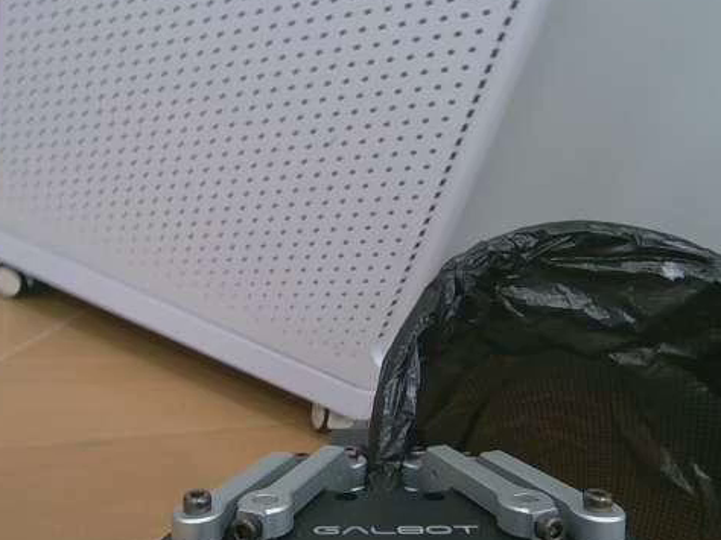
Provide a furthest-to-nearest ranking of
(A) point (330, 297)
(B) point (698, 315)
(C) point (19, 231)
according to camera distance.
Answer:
(C) point (19, 231)
(A) point (330, 297)
(B) point (698, 315)

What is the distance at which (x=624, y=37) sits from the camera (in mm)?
977

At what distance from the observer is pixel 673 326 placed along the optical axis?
0.794 ft

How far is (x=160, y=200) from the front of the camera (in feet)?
2.20

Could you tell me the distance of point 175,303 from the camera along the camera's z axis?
0.70 meters

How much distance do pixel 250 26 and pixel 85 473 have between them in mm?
465

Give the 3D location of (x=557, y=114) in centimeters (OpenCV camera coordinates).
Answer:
(33.3, -26.2, 103.5)

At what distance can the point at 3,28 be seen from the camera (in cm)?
65.6

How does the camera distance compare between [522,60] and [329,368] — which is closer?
[522,60]

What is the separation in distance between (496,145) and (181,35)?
0.62 meters

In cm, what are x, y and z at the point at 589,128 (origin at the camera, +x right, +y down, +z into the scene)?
(38.5, -23.7, 102.8)

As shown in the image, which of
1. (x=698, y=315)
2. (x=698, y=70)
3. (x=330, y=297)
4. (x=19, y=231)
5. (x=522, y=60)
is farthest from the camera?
(x=698, y=70)

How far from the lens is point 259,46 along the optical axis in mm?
592

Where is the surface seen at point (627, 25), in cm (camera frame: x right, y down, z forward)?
(42.1, -38.6, 97.1)

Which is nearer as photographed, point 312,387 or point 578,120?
point 312,387

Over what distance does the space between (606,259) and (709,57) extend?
908 mm

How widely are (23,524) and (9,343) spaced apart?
274 millimetres

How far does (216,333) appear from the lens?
27.60 inches

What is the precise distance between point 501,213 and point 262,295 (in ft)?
1.92

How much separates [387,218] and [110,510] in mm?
387

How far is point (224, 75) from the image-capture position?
2.000 ft

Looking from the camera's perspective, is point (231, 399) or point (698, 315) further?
point (231, 399)

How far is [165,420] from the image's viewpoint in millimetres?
670
